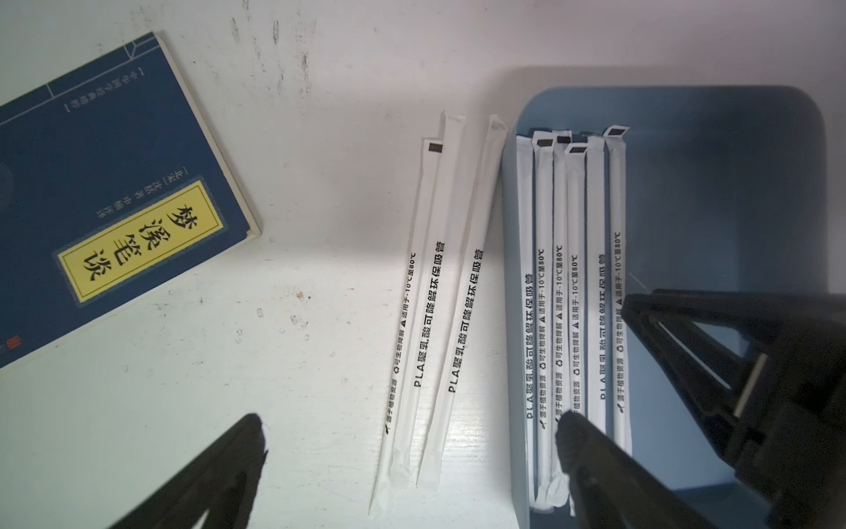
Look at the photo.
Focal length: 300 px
- How much should the end effector move right or left, up or down, and forward or back to get to the dark blue book?
A. 181 millimeters right, 47 millimeters up, 115 millimeters forward
B. 181 millimeters left, 47 millimeters up, 115 millimeters forward
C. 181 millimeters left, 47 millimeters down, 115 millimeters forward
D. 181 millimeters right, 47 millimeters down, 115 millimeters forward
- B
